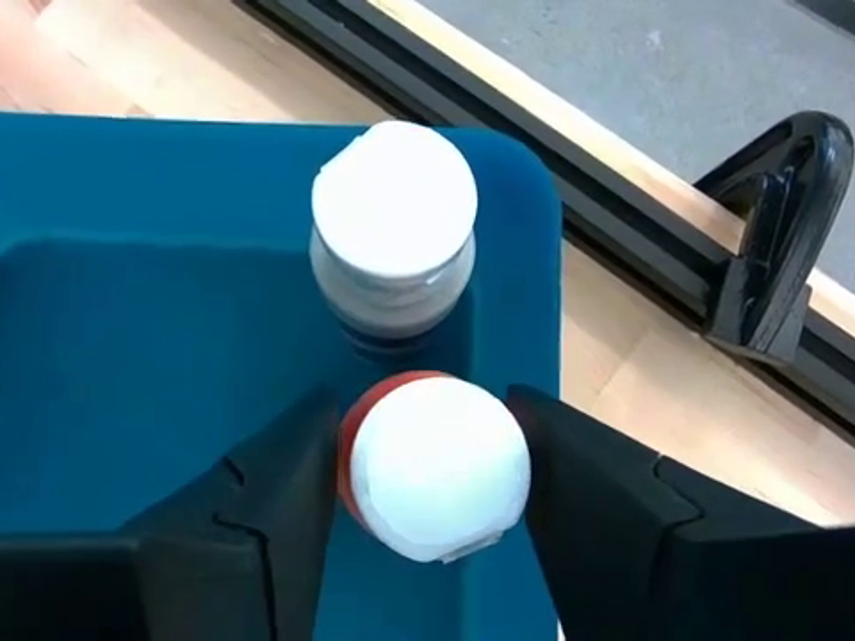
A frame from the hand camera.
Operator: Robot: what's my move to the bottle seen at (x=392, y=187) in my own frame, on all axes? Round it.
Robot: 1 cm left / 4 cm up / 0 cm back
